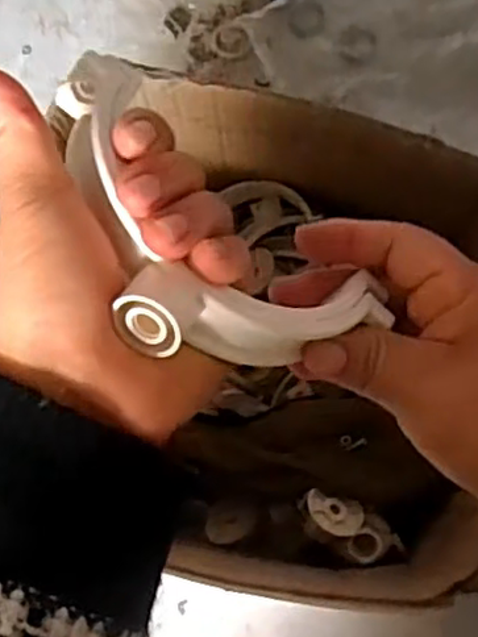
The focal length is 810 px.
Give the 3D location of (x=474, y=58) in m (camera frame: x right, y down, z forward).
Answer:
(0.243, -0.268, 0.841)

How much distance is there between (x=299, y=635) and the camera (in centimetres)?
74.2

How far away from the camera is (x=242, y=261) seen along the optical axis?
262 millimetres

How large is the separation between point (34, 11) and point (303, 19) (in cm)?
30.7

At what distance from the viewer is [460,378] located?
0.906 ft

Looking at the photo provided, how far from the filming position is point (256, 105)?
593mm

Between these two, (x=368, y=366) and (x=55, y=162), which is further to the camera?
(x=368, y=366)

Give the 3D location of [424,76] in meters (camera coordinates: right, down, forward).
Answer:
(0.193, -0.251, 0.846)

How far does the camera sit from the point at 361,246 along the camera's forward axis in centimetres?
30.2

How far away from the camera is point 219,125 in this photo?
63.1 cm

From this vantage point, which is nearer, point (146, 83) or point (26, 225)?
point (26, 225)

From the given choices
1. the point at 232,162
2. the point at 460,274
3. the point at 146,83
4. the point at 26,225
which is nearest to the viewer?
the point at 26,225

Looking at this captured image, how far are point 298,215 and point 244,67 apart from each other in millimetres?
258

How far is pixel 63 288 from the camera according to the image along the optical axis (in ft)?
0.795

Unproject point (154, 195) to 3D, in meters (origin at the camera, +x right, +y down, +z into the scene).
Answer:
(-0.026, -0.038, 0.248)

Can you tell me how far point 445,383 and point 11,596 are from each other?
0.507 feet

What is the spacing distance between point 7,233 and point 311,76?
658 mm

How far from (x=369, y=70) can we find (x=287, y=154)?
0.873 feet

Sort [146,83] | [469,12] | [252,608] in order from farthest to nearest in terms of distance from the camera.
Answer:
[469,12]
[252,608]
[146,83]

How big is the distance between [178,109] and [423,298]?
1.251 ft

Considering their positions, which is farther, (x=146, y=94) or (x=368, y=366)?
(x=146, y=94)

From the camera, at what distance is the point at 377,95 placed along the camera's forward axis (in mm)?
850

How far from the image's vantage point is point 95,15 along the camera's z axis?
0.920 meters
